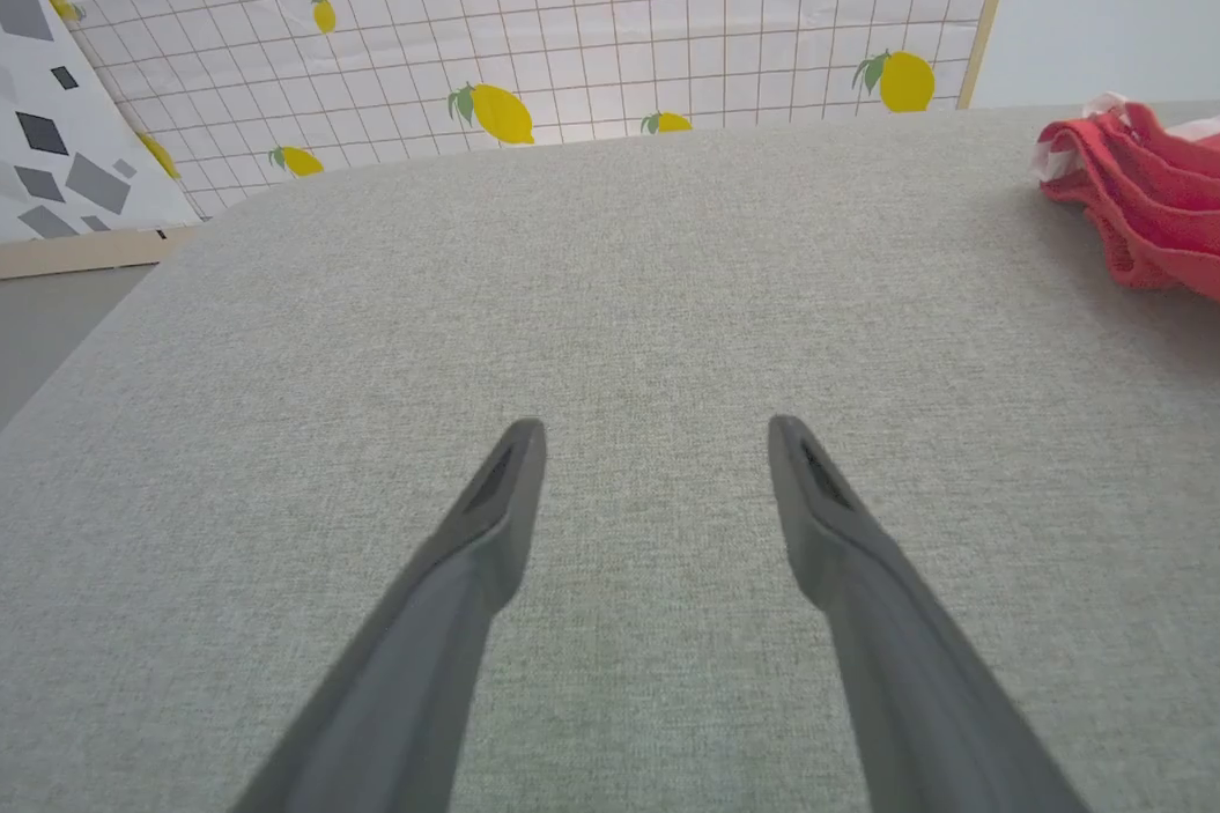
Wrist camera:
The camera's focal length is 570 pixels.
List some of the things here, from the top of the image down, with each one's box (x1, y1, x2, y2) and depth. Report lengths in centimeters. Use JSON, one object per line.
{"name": "white patterned panel", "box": [69, 0, 983, 215], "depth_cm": 81.2}
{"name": "lemon print panel", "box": [851, 51, 934, 112], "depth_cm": 80.5}
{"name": "lemon print panel", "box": [448, 83, 534, 145], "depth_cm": 84.2}
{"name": "lemon print panel", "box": [269, 146, 324, 177], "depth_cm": 89.6}

